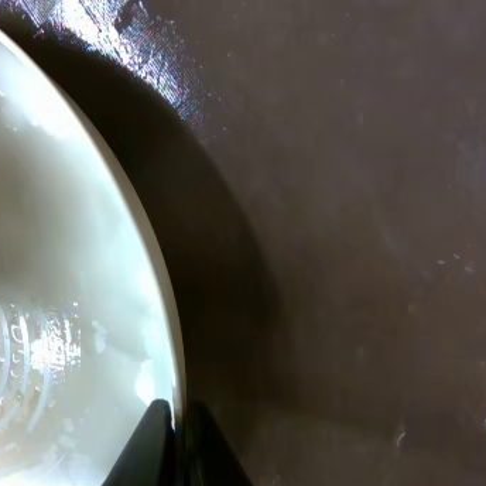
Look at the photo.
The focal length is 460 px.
Compared with the fingertips, the white plate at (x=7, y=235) sits off to the side by 4 centimetres left.
